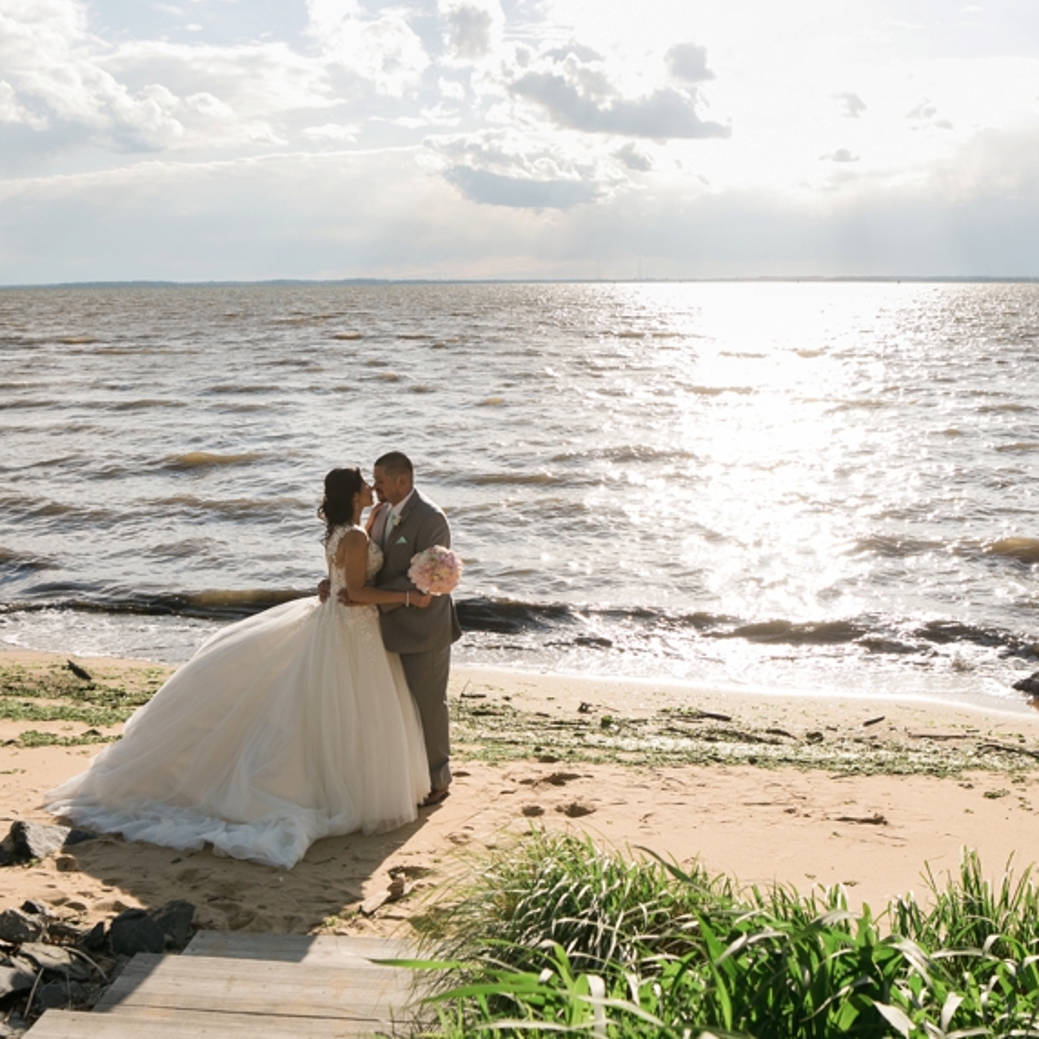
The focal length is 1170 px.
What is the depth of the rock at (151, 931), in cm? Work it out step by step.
Edge pixels: (108, 933), (194, 923)
True size ≈ 38.6 cm
Size in the image = sqrt((194 - 108)^2 + (933 - 923)^2) = 87 px
Depth = focal length * true size / size in the image = 1170 * 38.6 / 87 = 519.1 cm
